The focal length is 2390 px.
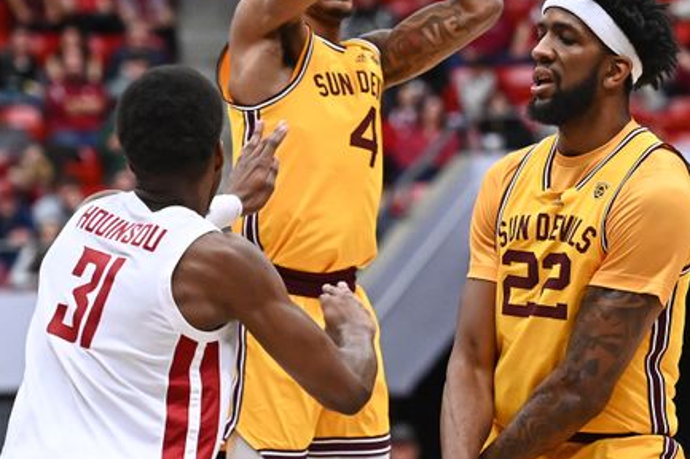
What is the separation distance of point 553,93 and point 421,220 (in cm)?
1406

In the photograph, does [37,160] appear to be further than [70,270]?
Yes

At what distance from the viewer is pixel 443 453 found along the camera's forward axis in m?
7.68

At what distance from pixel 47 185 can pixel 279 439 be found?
13773mm

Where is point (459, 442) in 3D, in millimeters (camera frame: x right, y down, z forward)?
(364, 675, 7608)

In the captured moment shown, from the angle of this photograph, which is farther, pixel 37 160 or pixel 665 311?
pixel 37 160

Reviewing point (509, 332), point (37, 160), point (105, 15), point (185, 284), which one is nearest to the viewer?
point (185, 284)

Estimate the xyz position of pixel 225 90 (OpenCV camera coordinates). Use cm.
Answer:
(-42, -50, 850)

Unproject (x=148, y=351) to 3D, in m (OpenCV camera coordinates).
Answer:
(-0.54, 0.34, 6.61)

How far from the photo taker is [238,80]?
327 inches

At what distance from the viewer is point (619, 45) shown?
7.70 m

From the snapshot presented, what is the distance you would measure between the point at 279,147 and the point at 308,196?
0.65 ft

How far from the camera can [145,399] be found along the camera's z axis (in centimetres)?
662

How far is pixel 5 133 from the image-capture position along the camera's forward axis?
22.4 metres

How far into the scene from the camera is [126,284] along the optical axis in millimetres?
6592

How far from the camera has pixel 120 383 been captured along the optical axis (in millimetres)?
6614

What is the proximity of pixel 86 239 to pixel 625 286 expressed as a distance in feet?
5.76

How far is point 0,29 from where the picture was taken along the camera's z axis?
25569 millimetres

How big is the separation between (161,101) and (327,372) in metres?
0.88

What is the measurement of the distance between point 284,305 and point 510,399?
1.35 meters

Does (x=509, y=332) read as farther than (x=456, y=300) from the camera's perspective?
No

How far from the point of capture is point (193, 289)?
6.55 metres

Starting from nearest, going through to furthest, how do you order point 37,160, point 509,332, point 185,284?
point 185,284, point 509,332, point 37,160
